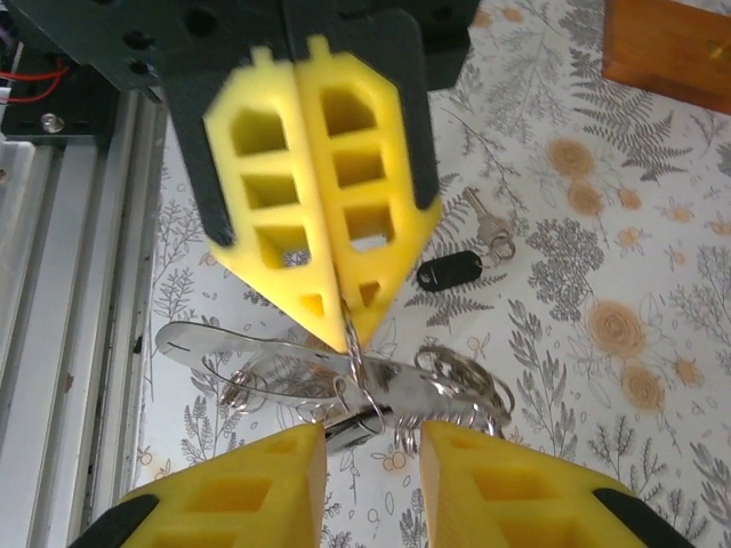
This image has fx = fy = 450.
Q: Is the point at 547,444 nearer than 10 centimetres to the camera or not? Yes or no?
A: no
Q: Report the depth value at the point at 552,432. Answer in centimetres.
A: 27.4 centimetres
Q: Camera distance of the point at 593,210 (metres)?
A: 0.349 metres
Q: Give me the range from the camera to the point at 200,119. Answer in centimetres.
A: 8.8 centimetres
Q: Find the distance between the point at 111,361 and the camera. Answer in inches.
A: 10.5 inches
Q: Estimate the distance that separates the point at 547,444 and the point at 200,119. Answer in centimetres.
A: 26.8 centimetres
